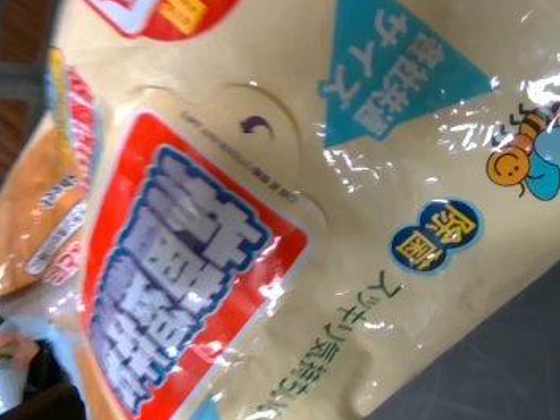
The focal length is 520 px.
Input: Suppose the right side of the image were blacked out. Would the drawn bee be hidden?
Output: Yes.
Input: If a vertical line is drawn on the image halfway between the drawn bee and the blue badge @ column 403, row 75, is the drawn bee to its left or right?
Output: Right.
Input: Say the blue badge is blown leftward. Does it drift toward the edge or the middle of the image?
Output: The middle.
Input: If you scatter-plot the objects' pixel coordinates on matplotlib's default y-up axes without inverting them, which of the blue badge or the drawn bee is plotted lower?
Output: The blue badge.
